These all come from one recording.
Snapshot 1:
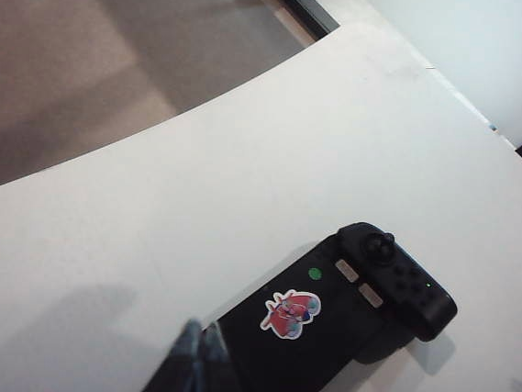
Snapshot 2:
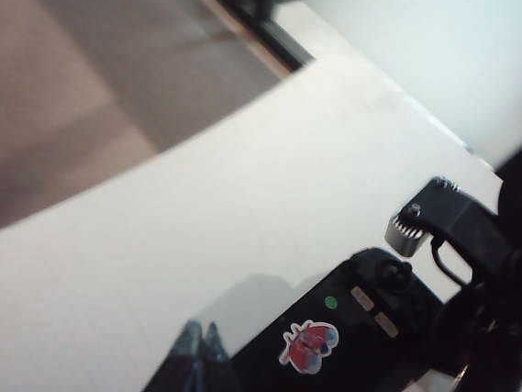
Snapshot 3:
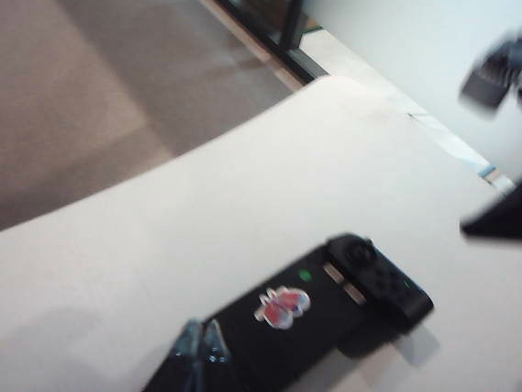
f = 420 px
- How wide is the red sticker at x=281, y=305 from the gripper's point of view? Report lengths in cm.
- Roughly 3.6 centimeters.
